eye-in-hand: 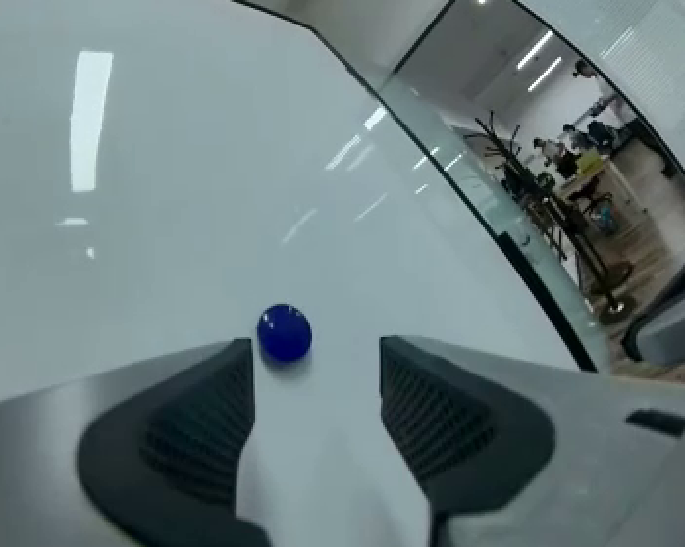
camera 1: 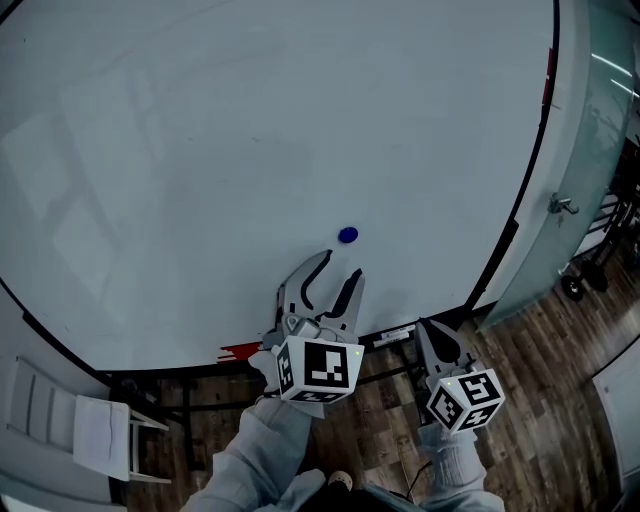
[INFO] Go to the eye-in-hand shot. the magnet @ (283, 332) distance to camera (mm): 147
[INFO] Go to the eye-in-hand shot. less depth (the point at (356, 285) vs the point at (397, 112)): point at (356, 285)
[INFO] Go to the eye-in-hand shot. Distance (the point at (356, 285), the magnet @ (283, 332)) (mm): 76
